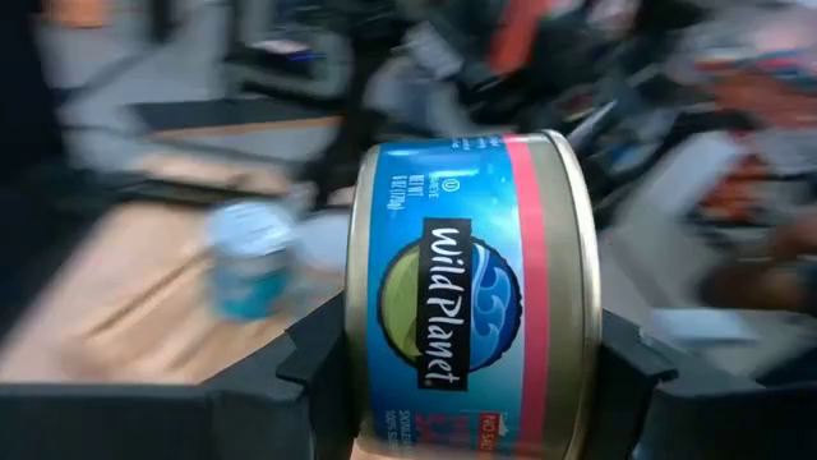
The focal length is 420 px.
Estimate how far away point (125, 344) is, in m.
0.37
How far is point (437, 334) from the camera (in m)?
0.07
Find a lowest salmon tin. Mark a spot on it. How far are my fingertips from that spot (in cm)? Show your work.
Where the fingertips would meet: pixel (450, 307), depth ≈ 11.0 cm
Lowest salmon tin: pixel (475, 311), depth ≈ 7.4 cm
Forward = object depth - fingertip depth = 7.4 - 11.0 = -3.6 cm
Right of the fingertips ≈ 0.1 cm
Down from the fingertips ≈ -0.5 cm
Total distance = √(forward² + right² + down²) = √((-3.6)² + 0.1² + (-0.5)²) = 3.6 cm
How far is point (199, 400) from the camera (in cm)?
3.6
